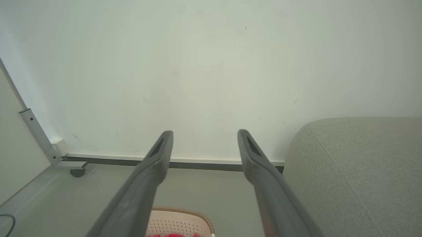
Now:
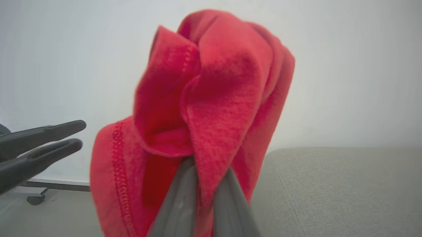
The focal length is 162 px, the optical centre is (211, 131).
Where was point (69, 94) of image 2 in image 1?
[102, 71]
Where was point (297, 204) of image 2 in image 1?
[346, 170]
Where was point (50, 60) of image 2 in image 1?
[82, 36]
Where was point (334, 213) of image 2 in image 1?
[391, 178]
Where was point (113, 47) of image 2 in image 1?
[143, 17]
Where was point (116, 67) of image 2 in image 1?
[146, 40]
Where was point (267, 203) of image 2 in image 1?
[308, 172]
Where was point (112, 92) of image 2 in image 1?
[143, 66]
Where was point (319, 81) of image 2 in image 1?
[367, 43]
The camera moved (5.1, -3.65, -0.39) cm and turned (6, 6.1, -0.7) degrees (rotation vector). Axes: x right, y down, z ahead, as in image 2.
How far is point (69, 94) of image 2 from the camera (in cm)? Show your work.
In image 1: (102, 71)
Lens distortion: too large to triangulate
Estimated depth ~ 58.9 cm
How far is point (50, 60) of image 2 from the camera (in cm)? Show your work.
In image 1: (82, 36)
Lens distortion: too large to triangulate
Estimated depth ~ 54.4 cm
